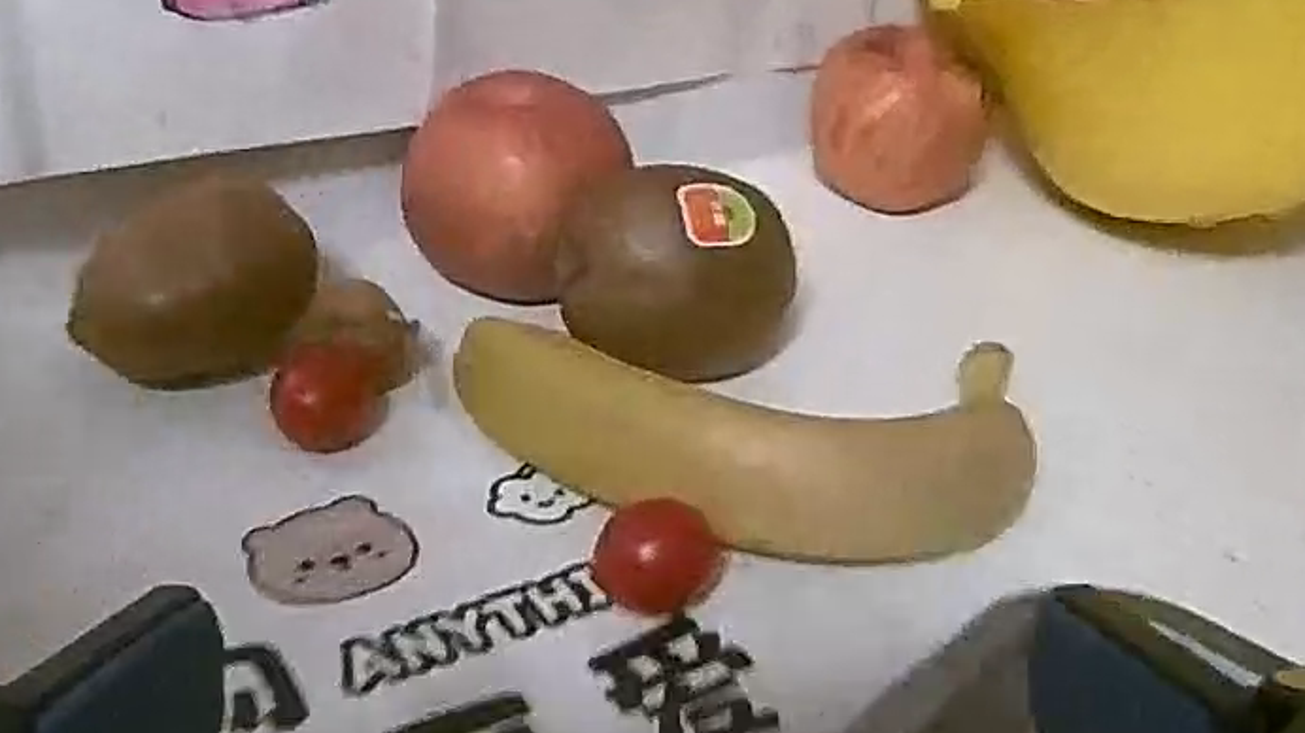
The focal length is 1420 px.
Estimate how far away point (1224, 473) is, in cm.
36.3
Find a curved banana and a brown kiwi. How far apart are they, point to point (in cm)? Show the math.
Curved banana: at (784, 484), depth: about 31.0 cm
Brown kiwi: at (680, 271), depth: about 35.6 cm
Gap in the image plane: about 5.2 cm
Depth gap = 35.6 - 31.0 = 4.6 cm
Total distance = sqrt(gap in the image plane^2 + depth gap^2) = sqrt(5.2^2 + 4.6^2) = 6.9 cm
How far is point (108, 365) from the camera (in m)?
0.347
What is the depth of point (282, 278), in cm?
35.1
